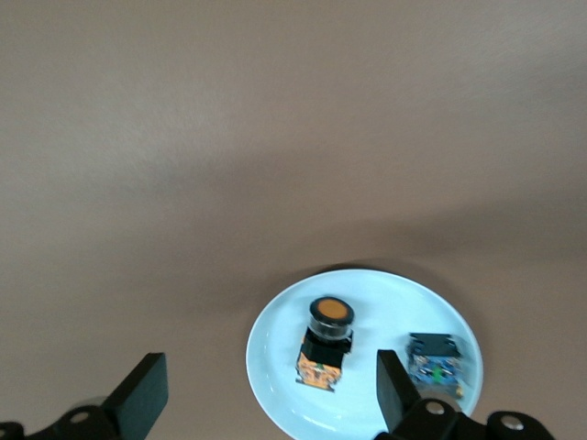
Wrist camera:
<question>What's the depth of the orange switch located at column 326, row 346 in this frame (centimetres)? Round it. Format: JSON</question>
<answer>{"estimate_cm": 27}</answer>
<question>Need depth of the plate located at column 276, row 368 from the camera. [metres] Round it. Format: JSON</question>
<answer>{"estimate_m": 0.31}</answer>
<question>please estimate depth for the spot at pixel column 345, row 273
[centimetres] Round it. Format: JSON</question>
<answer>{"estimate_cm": 28}</answer>
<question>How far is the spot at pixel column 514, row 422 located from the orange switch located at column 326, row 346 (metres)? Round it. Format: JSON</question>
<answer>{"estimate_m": 0.18}</answer>
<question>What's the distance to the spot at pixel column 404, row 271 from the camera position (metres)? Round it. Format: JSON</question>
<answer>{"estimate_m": 0.27}</answer>
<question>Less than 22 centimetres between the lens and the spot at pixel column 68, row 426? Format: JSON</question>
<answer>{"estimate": true}</answer>
